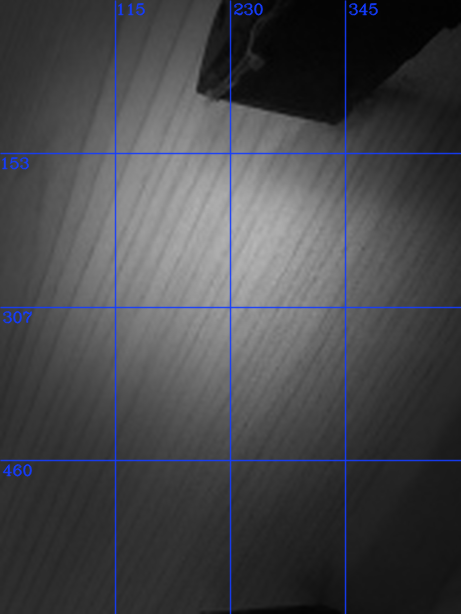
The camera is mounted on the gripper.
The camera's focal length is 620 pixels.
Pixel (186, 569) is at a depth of 10.6 cm.
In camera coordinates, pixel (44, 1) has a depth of 14.2 cm.
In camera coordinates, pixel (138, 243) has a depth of 12.2 cm.
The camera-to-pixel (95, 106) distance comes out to 13.2 cm.
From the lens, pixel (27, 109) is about 14.0 cm away.
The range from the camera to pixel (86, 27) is 13.6 cm.
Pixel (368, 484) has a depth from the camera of 9.6 cm.
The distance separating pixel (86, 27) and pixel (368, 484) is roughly 10.6 cm.
